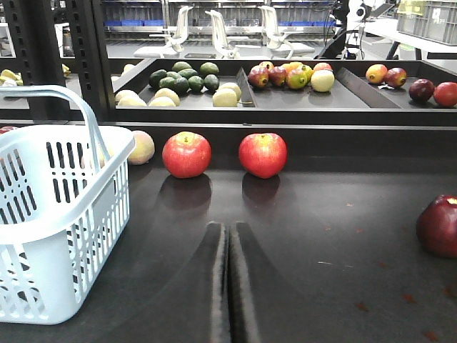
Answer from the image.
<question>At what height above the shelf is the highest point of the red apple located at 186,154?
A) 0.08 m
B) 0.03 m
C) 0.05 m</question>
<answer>A</answer>
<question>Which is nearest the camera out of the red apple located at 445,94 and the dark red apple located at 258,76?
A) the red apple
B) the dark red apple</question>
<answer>A</answer>
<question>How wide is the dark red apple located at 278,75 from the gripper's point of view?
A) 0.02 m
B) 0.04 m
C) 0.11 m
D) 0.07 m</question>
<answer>D</answer>
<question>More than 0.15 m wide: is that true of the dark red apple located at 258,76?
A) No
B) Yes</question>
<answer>A</answer>
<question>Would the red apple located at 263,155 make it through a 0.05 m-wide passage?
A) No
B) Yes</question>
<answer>A</answer>
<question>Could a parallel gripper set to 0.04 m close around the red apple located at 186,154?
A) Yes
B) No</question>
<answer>B</answer>
